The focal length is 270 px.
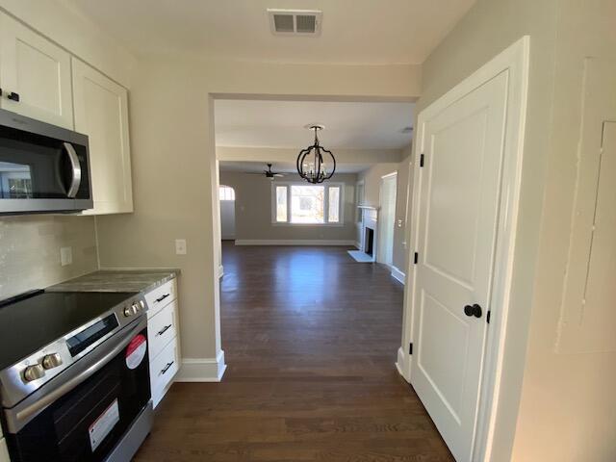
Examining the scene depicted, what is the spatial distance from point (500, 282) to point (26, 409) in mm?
1899

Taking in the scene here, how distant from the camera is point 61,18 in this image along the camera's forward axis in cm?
139

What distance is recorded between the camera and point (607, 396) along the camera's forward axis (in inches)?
45.6

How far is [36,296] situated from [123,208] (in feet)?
2.28

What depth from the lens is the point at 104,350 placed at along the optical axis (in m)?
1.29

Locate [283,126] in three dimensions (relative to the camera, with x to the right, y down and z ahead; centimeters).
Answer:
(-33, -139, 360)

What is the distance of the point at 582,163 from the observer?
1.01 metres

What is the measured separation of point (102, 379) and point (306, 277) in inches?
161

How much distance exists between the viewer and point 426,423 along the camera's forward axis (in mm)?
1800

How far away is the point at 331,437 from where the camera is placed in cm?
170

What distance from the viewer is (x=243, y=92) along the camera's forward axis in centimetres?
198

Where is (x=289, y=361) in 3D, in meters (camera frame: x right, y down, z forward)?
(-0.17, 1.19, 2.48)

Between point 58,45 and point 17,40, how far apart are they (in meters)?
0.22

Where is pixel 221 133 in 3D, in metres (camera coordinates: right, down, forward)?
(-1.27, -1.44, 4.00)

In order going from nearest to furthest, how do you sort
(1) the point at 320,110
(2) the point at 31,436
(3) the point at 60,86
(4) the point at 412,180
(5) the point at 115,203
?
(2) the point at 31,436 < (3) the point at 60,86 < (5) the point at 115,203 < (4) the point at 412,180 < (1) the point at 320,110

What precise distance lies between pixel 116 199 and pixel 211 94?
3.25ft

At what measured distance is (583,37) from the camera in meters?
0.96

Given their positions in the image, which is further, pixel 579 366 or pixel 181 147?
pixel 181 147

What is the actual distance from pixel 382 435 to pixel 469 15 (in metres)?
2.48

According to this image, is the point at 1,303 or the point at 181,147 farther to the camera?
the point at 181,147

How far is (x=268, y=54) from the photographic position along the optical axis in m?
1.88

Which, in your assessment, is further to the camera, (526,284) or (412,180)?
(412,180)

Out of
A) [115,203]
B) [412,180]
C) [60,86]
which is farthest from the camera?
[412,180]
